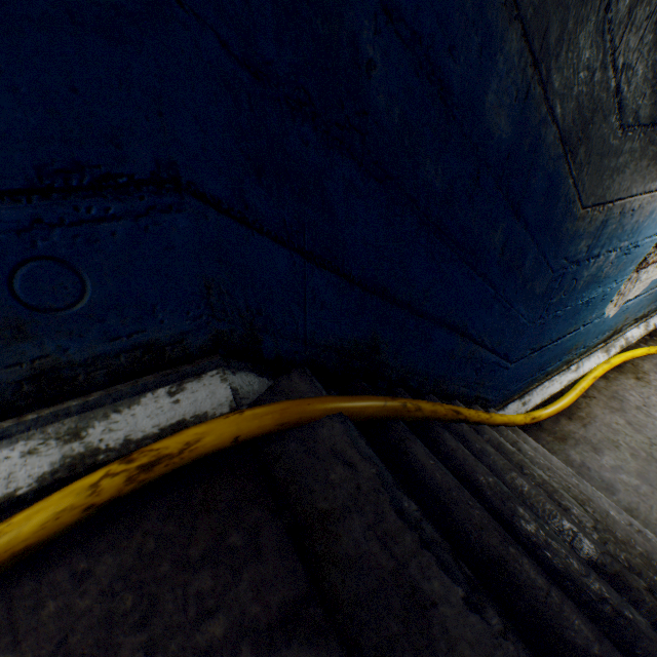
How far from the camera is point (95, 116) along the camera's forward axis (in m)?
0.55

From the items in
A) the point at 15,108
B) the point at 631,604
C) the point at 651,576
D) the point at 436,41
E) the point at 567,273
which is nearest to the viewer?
the point at 15,108

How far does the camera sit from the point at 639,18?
1.09m

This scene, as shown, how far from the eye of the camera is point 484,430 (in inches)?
69.6

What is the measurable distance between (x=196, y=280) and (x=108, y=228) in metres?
0.20

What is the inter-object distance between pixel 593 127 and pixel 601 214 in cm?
59

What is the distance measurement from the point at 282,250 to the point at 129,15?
1.59 ft

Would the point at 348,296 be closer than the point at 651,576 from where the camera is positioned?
Yes

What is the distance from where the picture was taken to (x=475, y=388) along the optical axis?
6.66 feet

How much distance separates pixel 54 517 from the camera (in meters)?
0.64

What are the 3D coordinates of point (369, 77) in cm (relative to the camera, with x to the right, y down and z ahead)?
(9, -57, 74)

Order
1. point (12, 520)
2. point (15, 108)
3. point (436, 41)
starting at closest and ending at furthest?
point (15, 108)
point (12, 520)
point (436, 41)

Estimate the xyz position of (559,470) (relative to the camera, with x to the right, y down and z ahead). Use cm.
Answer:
(139, 85, 197)

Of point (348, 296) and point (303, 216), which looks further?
point (348, 296)

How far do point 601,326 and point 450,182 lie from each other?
2.63 meters

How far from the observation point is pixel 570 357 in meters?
2.77

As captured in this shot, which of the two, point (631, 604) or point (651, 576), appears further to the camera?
point (651, 576)

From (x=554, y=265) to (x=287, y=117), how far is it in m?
1.63

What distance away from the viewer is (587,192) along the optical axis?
1.51 meters

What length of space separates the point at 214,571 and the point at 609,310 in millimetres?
3255

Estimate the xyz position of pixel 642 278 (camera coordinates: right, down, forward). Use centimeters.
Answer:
(255, -40, 267)

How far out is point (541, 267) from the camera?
65.1 inches

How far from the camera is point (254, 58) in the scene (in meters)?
0.62
